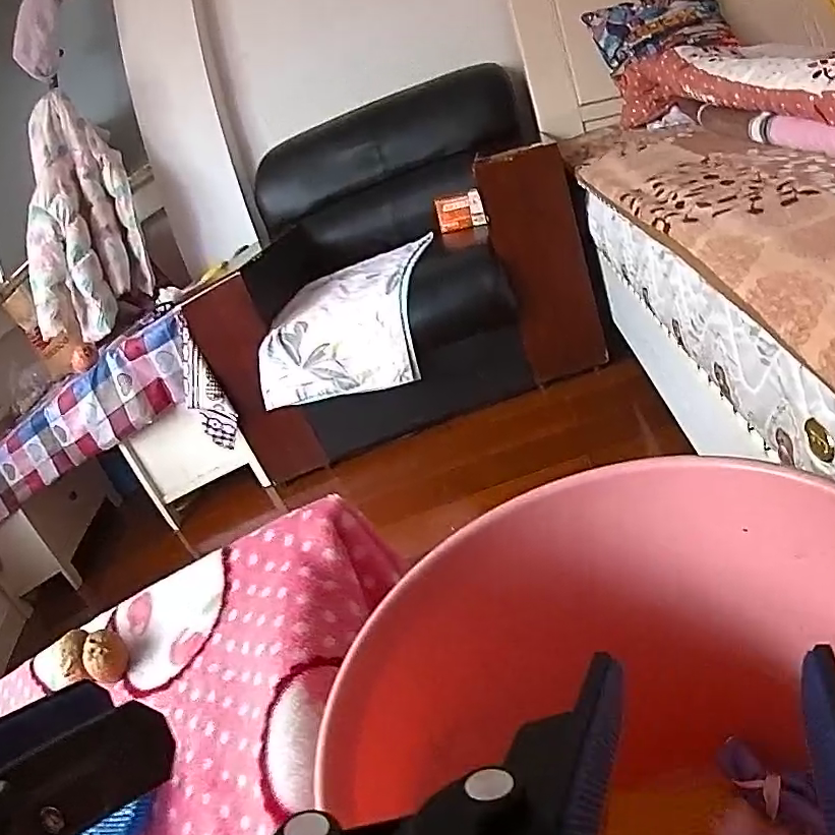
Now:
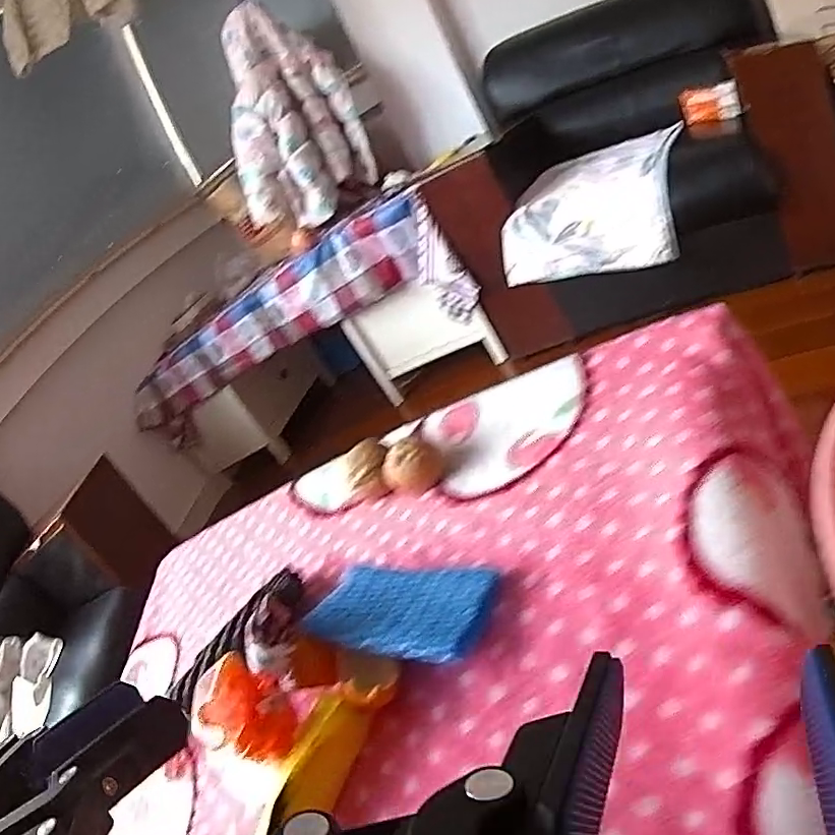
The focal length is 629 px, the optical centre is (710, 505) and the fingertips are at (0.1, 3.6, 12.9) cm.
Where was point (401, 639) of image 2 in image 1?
[89, 829]
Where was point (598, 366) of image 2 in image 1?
[236, 562]
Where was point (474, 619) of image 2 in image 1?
[135, 817]
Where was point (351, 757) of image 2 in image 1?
out of view
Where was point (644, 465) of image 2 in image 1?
[250, 674]
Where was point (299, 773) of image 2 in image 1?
out of view
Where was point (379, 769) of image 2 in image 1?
out of view
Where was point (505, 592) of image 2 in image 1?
[159, 790]
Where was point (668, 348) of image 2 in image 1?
[288, 544]
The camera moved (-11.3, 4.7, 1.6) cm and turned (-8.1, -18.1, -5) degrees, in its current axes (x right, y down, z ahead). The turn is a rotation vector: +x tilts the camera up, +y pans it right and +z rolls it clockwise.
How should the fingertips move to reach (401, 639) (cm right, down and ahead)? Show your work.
Match in image 1: (89, 829)
Lens distortion: too large to triangulate
Estimated depth ≈ 23.7 cm
Right of the camera ≈ -13.0 cm
Down from the camera ≈ 5.6 cm
From the fingertips = (right, down, depth) - fingertips = (-13.0, 5.6, 23.7) - (0.1, 3.6, 12.9) = (-13.1, 2.0, 10.8) cm
Between the fingers? no
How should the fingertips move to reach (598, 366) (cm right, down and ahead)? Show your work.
Match in image 1: (236, 562)
Lens distortion: too large to triangulate
Estimated depth ≈ 35.5 cm
Right of the camera ≈ -6.5 cm
Down from the camera ≈ -8.1 cm
From the fingertips = (right, down, depth) - fingertips = (-6.5, -8.1, 35.5) - (0.1, 3.6, 12.9) = (-6.6, -11.7, 22.6) cm
Between the fingers? no
